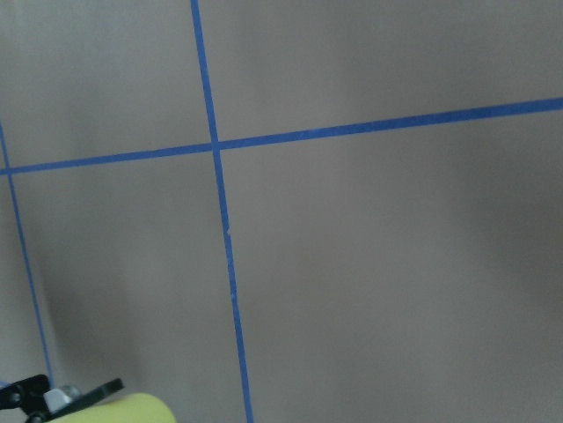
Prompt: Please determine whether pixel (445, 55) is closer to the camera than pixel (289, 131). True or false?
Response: true

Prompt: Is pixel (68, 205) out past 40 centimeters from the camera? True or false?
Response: true

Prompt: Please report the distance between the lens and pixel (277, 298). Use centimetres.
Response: Measured from the camera, pixel (277, 298) is 47.5 centimeters away.

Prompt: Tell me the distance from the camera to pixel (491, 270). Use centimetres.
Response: Judging by eye, pixel (491, 270) is 37.3 centimeters from the camera.

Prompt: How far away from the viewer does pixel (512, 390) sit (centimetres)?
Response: The distance between the lens and pixel (512, 390) is 38.4 centimeters.

